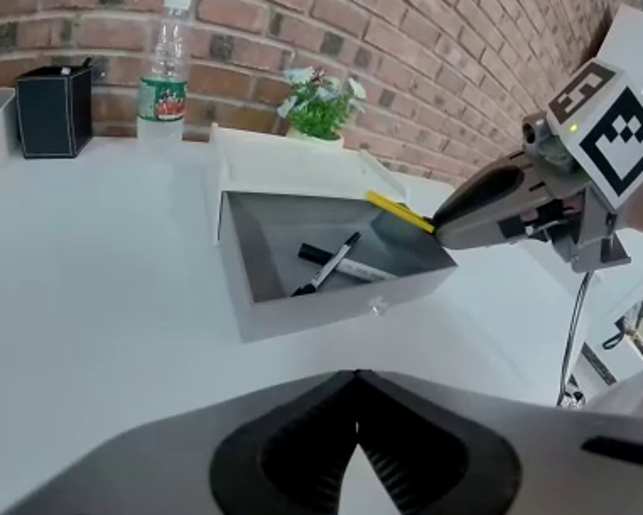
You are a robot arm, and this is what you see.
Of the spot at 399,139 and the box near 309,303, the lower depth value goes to the box near 309,303.
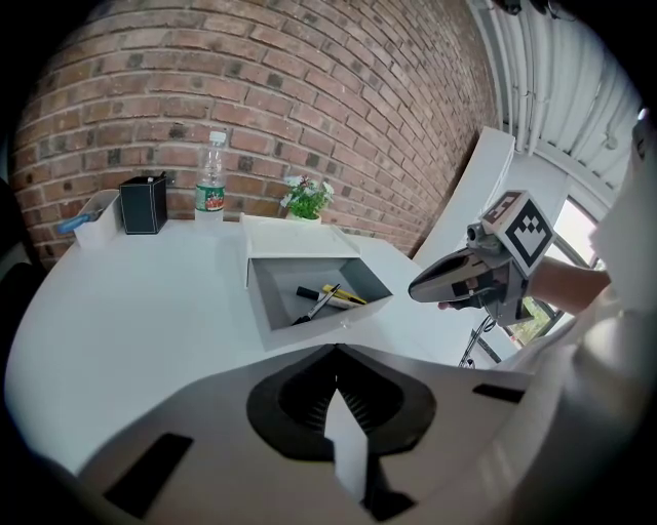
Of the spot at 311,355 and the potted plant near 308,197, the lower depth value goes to the spot at 311,355.
